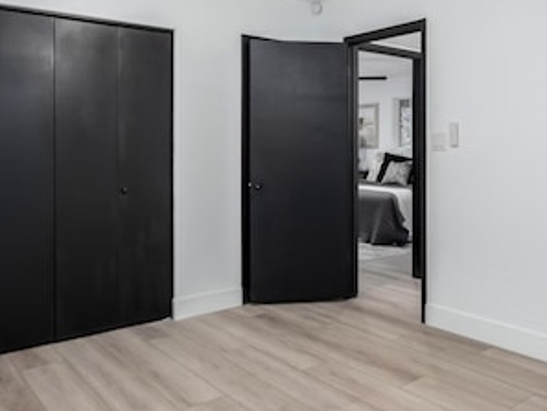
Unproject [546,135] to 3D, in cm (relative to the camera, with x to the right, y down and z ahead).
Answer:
(158, -40, 291)

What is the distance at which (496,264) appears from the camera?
3.27m

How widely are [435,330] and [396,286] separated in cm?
108

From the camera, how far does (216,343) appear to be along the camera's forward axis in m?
3.56

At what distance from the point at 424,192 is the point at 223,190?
1.54 m

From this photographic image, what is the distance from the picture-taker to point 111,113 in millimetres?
3706

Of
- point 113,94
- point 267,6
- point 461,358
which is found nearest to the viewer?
point 461,358

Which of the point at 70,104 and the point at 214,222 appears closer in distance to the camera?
the point at 70,104

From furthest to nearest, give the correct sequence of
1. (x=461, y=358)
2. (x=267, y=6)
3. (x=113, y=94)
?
(x=267, y=6)
(x=113, y=94)
(x=461, y=358)

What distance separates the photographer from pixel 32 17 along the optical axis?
11.1ft

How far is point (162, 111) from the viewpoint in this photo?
12.8 ft

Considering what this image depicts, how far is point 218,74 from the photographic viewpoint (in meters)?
4.15

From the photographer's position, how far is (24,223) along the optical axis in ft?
11.5

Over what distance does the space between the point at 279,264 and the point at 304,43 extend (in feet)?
5.78

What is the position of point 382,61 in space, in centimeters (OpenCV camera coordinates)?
(162, -213, 766)

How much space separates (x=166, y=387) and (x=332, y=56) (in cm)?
265

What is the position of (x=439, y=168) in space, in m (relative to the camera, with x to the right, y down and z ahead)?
(1.15, -0.26, 3.58)

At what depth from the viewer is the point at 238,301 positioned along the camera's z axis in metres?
4.38

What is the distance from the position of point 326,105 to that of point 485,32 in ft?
4.70

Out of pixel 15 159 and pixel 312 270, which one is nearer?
pixel 15 159

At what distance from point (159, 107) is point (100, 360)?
166 centimetres

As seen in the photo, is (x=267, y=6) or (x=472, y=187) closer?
(x=472, y=187)

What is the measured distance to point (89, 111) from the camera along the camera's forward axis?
143 inches
